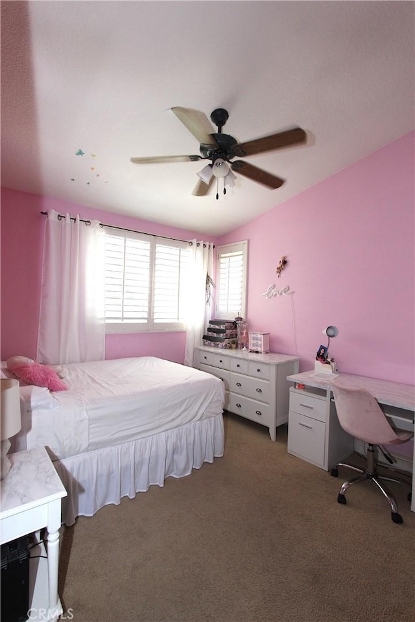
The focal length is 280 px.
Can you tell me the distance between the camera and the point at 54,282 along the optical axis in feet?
9.71

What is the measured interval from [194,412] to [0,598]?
147 centimetres

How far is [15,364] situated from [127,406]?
1.01 m

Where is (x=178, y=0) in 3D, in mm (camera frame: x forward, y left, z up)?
(1312, 136, 1470)

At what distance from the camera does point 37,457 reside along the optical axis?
1.41 m

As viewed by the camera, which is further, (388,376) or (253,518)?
(388,376)

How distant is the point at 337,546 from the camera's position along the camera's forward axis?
1.62 meters

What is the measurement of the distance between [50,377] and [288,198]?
126 inches

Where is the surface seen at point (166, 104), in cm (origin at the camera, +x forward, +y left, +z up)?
(191, 28, 142)

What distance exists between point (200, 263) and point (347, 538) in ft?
11.1

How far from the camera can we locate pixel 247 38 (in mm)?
1528

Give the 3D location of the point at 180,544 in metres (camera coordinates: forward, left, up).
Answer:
(1.61, 0.16, -1.35)

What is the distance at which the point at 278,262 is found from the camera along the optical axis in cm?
358

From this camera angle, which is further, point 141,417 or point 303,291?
point 303,291

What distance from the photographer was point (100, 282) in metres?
3.26

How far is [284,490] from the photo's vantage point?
2.12m

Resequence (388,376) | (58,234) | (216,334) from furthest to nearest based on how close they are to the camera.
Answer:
(216,334)
(58,234)
(388,376)

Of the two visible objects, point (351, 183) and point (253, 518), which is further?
point (351, 183)

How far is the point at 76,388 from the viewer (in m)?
2.15

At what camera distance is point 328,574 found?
4.74 ft

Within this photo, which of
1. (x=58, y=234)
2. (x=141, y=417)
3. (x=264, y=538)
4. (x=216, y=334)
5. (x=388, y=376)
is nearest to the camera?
(x=264, y=538)

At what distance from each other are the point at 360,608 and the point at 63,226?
368 centimetres

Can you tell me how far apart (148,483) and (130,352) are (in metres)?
1.82
